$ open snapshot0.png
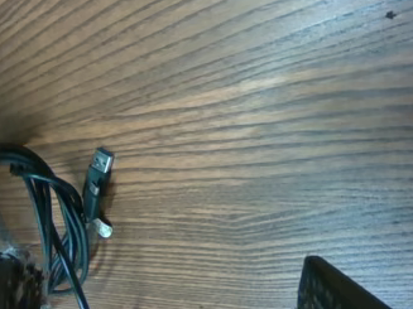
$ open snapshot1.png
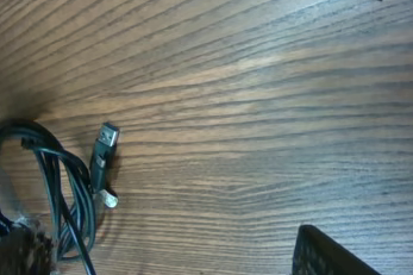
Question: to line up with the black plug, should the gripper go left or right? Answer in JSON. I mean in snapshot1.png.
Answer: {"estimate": "left"}

